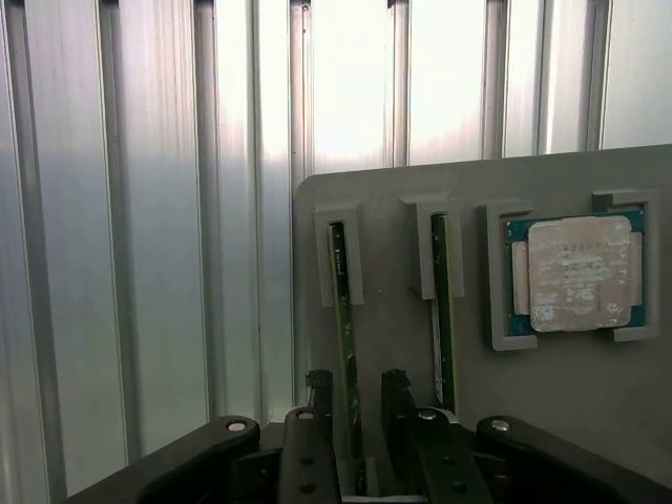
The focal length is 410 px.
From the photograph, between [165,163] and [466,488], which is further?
[165,163]

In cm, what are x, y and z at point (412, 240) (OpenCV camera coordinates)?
(3.0, -0.6, 16.3)

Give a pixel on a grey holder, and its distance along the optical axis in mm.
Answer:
(546, 399), 173 mm

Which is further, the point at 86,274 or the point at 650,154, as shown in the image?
the point at 86,274

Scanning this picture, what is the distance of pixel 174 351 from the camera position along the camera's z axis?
0.187 metres

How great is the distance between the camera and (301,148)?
0.176m

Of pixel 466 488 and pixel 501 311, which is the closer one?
pixel 466 488

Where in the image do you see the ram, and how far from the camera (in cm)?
(343, 316), 15.5 cm

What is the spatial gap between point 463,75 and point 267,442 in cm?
15.6

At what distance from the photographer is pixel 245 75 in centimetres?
17.4

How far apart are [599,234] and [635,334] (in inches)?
1.71

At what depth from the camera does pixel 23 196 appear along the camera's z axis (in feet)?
0.596

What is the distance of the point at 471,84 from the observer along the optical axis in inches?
6.72

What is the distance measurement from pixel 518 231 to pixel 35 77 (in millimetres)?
211

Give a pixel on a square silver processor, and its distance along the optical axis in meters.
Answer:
(578, 273), 0.155 meters

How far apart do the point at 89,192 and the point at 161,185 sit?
0.106 ft

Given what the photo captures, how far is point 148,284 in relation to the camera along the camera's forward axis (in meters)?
0.184

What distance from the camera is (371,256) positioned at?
16.9 cm

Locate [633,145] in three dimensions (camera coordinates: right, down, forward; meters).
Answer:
(0.124, -0.046, 0.169)

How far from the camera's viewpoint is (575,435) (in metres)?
0.175
